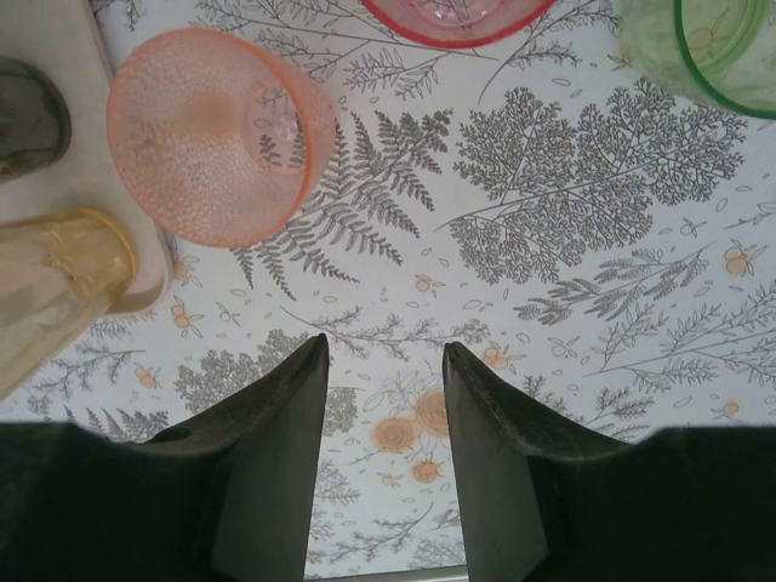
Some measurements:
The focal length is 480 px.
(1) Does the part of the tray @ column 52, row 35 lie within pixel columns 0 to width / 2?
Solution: yes
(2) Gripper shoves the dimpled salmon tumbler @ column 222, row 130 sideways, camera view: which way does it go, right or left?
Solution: left
